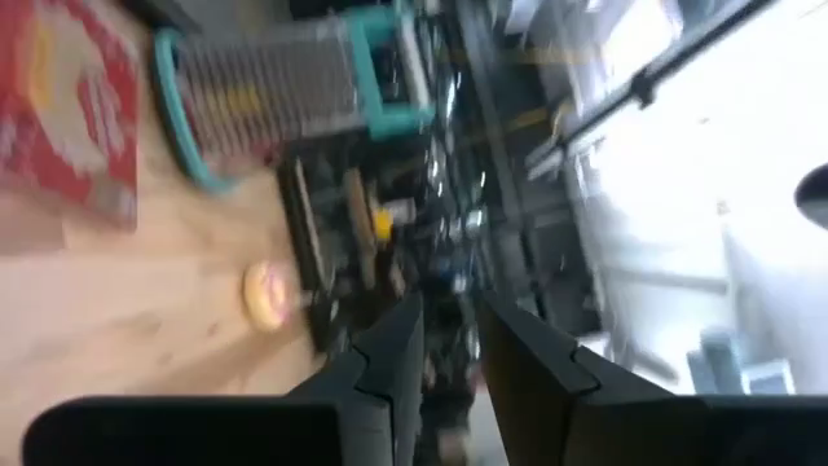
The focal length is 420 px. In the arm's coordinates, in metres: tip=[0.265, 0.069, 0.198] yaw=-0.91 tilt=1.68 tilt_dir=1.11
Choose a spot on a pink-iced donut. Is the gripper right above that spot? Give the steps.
Pink-iced donut: at (269, 294)
Where the gripper would land: left of the image
Gap right in the image ≈ -0.041 m, after correcting for the viewing angle (in raw pixels, the point is right of the landing spot)
Gap up in the image ≈ 0.405 m
Image right, in the arm's axes = (cos(yaw), sin(yaw)) = (cos(-0.91), sin(-0.91)) = (0.614, -0.790)
Image up, in the arm's axes = (-sin(yaw), cos(yaw)) = (0.790, 0.614)
Move = gap right × image right + gap up × image up = -0.041 × (0.614, -0.790) + 0.405 × (0.790, 0.614) = (0.295, 0.281) m
New position = tip + move = (0.265, 0.069) + (0.295, 0.281) = (0.560, 0.350) m
Length of the move = √(0.295² + 0.281²) = 0.407 m
Lined up (within 0.02 m)? 0.407 ≥ 0.02, so no
